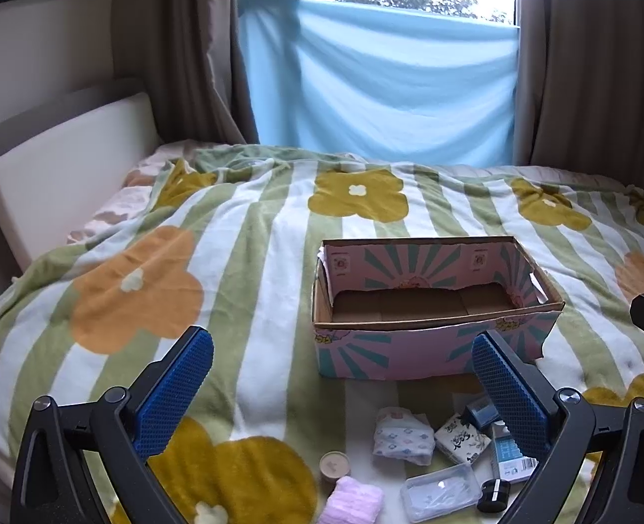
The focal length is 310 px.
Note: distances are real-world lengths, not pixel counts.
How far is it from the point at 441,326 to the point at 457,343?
0.041 metres

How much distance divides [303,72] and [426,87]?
0.466 meters

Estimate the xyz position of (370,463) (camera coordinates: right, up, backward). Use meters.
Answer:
(0.051, -0.231, -0.295)

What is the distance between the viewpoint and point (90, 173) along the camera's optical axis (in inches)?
24.39

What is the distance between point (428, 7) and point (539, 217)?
2.788 ft

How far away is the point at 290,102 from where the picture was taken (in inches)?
42.21

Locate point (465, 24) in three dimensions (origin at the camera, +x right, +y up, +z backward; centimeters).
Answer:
(50.9, 85.9, -78.0)

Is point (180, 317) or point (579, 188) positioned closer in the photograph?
point (180, 317)

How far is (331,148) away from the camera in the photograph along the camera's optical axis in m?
1.165

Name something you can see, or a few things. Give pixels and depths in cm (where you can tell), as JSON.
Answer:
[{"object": "blue sheet", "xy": [383, 87], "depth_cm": 99.7}, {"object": "white headboard panel", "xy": [69, 172]}, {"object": "patterned folded cloth", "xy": [403, 437], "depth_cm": 28.8}, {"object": "black clip", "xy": [493, 496]}, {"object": "tissue pack", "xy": [461, 443], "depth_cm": 28.3}, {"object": "clear plastic case", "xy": [441, 492]}]

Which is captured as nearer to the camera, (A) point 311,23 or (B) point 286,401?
(B) point 286,401

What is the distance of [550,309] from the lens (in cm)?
29.6

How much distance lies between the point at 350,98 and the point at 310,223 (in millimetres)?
691

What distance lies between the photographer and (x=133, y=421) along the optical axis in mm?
64

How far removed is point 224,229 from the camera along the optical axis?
1.860 ft

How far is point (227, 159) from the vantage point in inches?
33.93

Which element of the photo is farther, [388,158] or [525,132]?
[388,158]

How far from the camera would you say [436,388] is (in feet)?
1.165
